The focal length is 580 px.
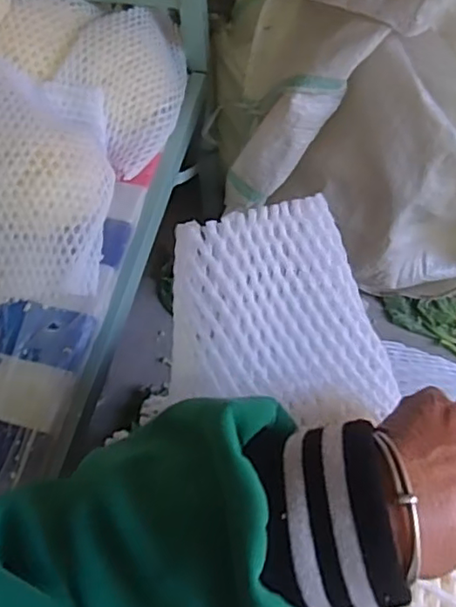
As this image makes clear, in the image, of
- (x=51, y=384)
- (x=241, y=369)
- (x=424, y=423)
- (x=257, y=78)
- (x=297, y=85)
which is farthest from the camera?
(x=257, y=78)

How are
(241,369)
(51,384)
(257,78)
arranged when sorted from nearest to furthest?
(241,369) < (51,384) < (257,78)

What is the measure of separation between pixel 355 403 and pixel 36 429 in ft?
1.04

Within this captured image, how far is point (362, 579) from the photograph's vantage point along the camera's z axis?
261 mm

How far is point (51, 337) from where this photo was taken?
60.3cm

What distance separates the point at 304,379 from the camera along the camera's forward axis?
38.0 cm

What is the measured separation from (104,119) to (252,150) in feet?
0.63

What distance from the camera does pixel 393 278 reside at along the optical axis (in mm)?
855

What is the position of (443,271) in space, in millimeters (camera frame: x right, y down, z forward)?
(318, -53, 872)

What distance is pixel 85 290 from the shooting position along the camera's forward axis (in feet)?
2.01

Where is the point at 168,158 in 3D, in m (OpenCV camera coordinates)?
(-0.075, -0.186, 0.716)

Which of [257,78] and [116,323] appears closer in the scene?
[116,323]

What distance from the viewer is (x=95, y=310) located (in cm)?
62.0

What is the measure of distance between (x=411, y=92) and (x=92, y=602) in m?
0.59

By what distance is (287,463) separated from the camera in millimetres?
281

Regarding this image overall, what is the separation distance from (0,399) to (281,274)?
1.138 feet

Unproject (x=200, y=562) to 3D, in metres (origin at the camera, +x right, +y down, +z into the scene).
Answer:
(-0.012, 0.103, 0.265)

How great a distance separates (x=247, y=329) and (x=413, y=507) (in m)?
0.14

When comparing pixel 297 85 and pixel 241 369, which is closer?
pixel 241 369

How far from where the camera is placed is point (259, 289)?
36.4 centimetres

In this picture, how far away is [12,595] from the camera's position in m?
0.25

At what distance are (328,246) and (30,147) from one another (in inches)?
14.46

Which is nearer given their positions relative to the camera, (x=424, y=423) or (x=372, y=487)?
(x=372, y=487)
